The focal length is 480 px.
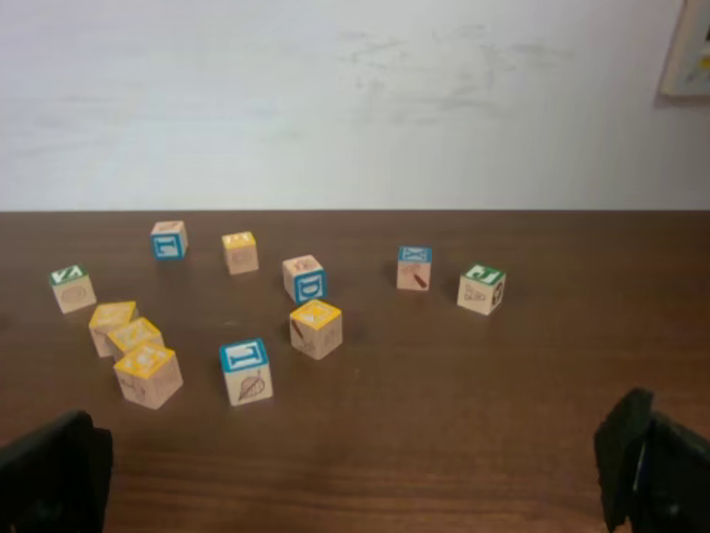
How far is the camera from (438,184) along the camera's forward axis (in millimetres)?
609

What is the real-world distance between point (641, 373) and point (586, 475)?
0.115 m

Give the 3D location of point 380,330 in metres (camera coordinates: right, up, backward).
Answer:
(0.021, -0.053, -0.402)

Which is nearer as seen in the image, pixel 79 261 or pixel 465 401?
pixel 465 401

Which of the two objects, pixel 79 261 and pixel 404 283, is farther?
pixel 79 261

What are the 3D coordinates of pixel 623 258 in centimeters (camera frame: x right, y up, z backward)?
(27.9, 0.9, -51.1)

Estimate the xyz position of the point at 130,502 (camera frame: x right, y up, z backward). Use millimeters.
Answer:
(-127, -133, -264)

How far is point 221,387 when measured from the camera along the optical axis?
13.53 inches

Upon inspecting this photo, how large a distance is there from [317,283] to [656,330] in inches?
11.28

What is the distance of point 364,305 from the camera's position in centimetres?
43.5

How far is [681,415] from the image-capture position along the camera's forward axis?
1.067 ft

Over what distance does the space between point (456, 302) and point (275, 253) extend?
20.2 centimetres

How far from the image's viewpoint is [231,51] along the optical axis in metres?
0.532

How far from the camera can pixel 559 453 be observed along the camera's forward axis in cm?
29.8

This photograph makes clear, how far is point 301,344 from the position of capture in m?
0.375

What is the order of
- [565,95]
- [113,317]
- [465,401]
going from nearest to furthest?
[465,401] < [113,317] < [565,95]

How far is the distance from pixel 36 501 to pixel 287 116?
542mm

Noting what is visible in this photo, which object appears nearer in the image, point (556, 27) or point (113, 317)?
point (113, 317)

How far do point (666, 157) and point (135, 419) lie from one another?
0.638 metres

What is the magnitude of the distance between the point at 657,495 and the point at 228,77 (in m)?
0.565

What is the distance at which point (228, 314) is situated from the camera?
42.1 cm

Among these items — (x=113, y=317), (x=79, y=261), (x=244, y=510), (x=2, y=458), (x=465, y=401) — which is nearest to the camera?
(x=2, y=458)

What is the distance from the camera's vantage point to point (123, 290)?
455mm
